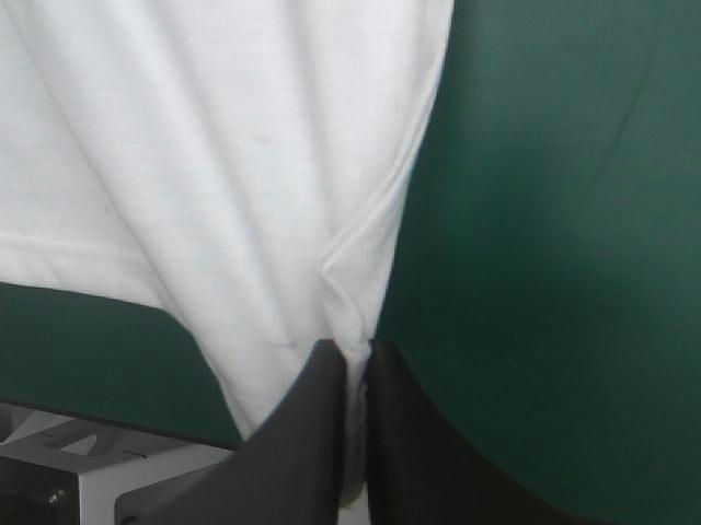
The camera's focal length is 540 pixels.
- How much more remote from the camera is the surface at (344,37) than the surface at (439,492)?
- 3.7 in.
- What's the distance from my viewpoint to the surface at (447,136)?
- 6.7 in.
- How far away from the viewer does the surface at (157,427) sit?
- 8.6 in.
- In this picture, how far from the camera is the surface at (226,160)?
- 6.7 in.
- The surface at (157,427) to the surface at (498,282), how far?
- 5.7 in.
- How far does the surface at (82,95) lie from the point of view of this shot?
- 6.9 in.
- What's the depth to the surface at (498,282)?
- 6.8 in.
